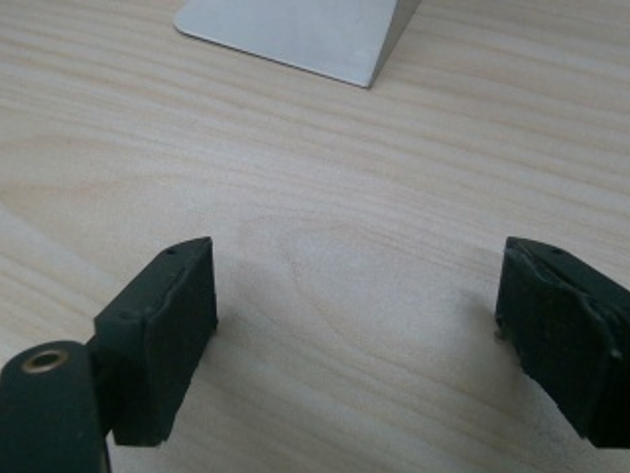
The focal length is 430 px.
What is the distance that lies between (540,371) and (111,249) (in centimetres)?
10.7

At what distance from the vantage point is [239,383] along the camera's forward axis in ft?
0.324

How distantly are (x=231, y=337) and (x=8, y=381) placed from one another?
0.173 ft

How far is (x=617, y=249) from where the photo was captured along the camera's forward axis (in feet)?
0.378

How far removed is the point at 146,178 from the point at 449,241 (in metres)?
0.091

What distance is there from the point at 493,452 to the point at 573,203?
0.074m

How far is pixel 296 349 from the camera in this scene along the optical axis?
0.103 metres

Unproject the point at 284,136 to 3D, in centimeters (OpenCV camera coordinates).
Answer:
(-1.0, -3.2, 13.7)

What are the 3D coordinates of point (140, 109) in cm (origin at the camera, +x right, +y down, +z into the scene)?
(-5.9, -4.3, 14.4)

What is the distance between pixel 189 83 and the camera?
0.492ft

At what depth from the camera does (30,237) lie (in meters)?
0.119

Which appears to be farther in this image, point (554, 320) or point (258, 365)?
point (258, 365)

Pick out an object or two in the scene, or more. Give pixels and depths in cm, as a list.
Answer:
- end plate (296, 30): 16.3 cm

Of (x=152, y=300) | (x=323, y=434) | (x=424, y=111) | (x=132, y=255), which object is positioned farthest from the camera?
(x=424, y=111)

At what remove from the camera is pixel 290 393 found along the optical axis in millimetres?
98

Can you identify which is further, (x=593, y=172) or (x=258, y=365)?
(x=593, y=172)

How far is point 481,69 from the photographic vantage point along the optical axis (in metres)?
0.152

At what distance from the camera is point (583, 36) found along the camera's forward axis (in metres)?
0.160
